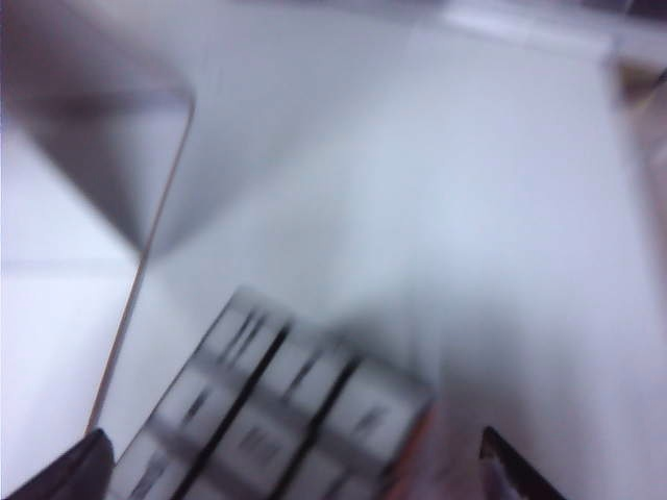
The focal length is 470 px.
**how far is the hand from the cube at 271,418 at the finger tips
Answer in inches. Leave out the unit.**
0.4

